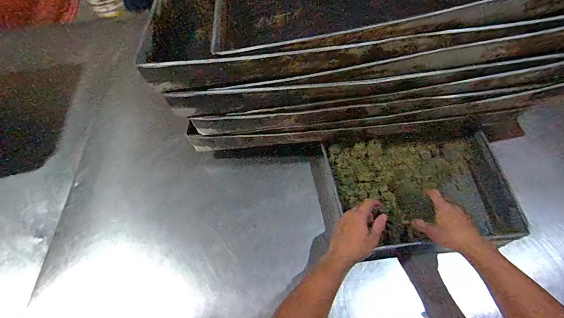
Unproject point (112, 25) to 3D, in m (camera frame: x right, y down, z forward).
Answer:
(-0.881, -0.690, 1.528)

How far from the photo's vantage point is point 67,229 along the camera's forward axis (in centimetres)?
74.0

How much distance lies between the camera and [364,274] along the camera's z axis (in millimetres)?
625

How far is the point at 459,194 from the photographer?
684 mm

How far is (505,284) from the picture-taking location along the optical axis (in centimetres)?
46.5

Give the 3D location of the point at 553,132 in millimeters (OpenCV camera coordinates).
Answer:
(638, -61, 691)

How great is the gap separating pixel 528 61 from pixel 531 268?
43.0 centimetres

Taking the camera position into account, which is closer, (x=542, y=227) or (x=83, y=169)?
(x=542, y=227)

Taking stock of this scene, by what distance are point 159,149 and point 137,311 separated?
42.6 centimetres

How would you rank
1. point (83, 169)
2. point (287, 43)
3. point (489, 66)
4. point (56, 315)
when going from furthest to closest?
point (83, 169)
point (56, 315)
point (489, 66)
point (287, 43)

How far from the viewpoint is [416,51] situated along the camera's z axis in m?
0.530

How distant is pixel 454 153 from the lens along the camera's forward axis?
0.732 metres

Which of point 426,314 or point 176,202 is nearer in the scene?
point 426,314

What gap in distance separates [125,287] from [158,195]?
222 millimetres

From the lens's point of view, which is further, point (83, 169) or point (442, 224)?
point (83, 169)

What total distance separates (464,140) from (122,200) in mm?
869

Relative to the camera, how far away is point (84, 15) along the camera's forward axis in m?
2.262

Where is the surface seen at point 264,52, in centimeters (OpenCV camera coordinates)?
(-3.1, -18.7, 51.8)

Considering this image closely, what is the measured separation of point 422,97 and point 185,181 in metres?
0.617

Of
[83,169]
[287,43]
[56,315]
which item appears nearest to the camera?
[287,43]

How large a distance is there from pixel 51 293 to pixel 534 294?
0.916 m

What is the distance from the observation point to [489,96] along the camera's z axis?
0.633 meters

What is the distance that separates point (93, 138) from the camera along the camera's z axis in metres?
0.876
